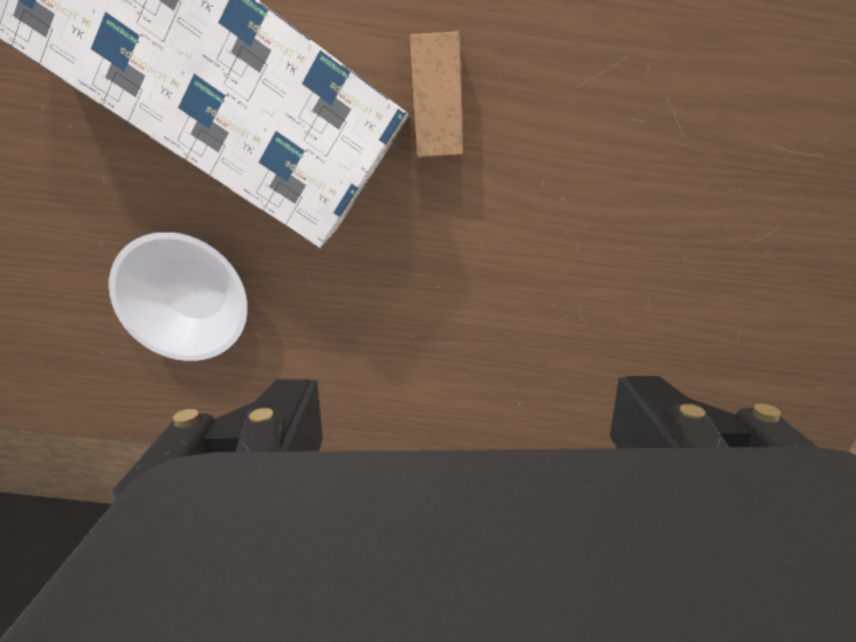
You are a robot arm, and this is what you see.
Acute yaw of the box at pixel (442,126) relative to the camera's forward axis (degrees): 3
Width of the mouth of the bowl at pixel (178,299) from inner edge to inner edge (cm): 9.5
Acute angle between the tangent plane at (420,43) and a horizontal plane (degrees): 0
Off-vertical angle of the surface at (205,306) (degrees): 90
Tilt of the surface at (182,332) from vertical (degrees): 42
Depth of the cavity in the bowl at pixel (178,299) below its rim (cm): 2.6
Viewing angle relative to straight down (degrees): 22
